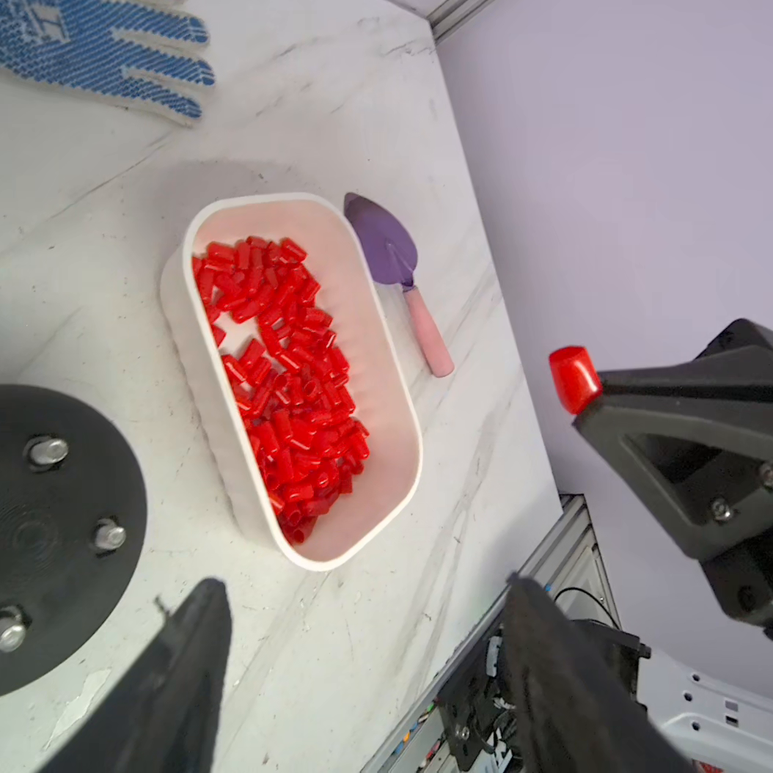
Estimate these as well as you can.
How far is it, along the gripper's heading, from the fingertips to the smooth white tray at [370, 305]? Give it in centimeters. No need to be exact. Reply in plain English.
The forward offset of the smooth white tray at [370, 305] from the gripper's fingertips along the gripper's axis is 32 centimeters.
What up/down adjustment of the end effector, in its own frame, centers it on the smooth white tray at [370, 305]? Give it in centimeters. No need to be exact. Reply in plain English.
The gripper's vertical error to the smooth white tray at [370, 305], expressed in its own frame, is 9 centimeters down.
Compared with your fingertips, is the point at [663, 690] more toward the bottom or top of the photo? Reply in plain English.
The point at [663, 690] is nearer the bottom of the photo than the fingertips.
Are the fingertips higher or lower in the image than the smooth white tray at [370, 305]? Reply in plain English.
The fingertips are lower in the image.
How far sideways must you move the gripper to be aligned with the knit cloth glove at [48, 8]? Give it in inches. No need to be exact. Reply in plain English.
The lateral shift required before the jaws line up with the knit cloth glove at [48, 8] is 9 inches left.
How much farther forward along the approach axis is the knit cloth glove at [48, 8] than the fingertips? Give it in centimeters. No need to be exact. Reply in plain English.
In the pointing direction, the distance still to close between the jaws and the knit cloth glove at [48, 8] is 33 centimeters.
